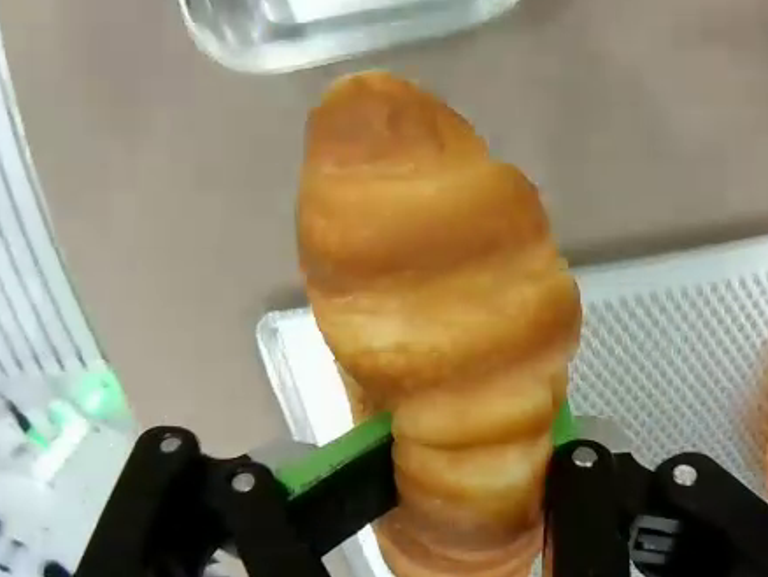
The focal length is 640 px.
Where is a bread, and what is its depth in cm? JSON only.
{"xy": [442, 288], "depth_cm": 10.0}
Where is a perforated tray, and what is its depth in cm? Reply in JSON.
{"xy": [695, 332], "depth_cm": 32.6}
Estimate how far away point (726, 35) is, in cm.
27.0
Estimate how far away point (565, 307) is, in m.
0.110
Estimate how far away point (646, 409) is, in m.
0.344
